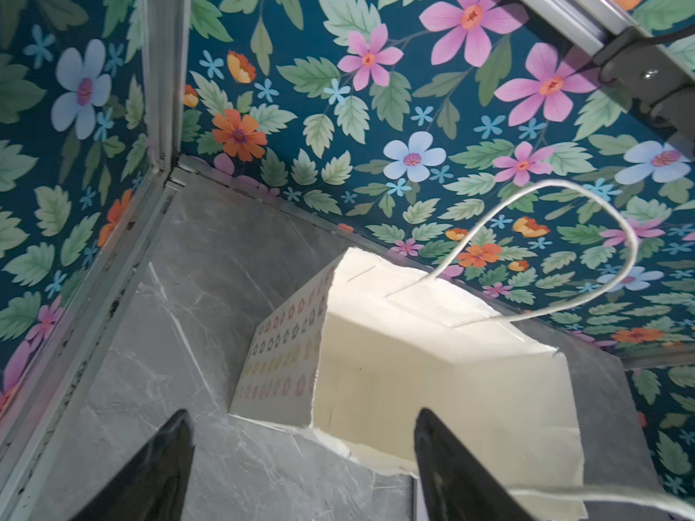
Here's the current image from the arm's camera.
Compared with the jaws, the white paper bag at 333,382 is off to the right.
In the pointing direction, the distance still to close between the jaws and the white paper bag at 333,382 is 25.3 centimeters.
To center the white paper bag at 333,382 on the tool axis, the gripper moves 4.5 centimeters right and 26.8 centimeters down.
